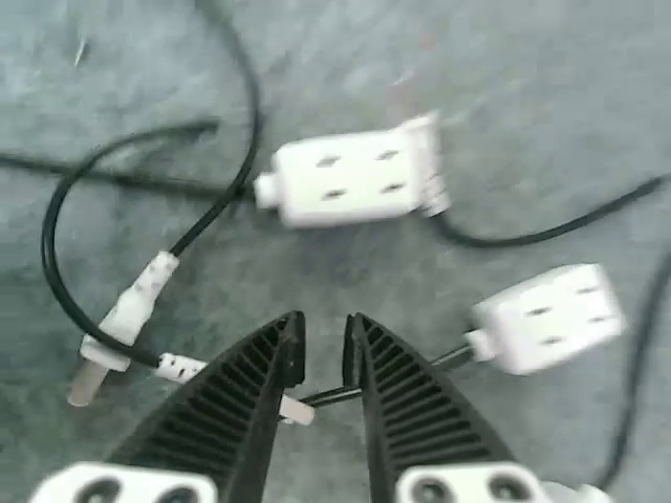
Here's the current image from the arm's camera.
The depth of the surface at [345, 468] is 7.1 inches.
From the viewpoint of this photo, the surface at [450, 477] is 2.9 inches away.
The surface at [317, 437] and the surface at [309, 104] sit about 5.3 inches from each other.
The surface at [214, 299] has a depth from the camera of 7.0 inches.
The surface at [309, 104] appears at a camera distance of 7.9 inches.
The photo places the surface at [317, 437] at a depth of 7.1 inches.
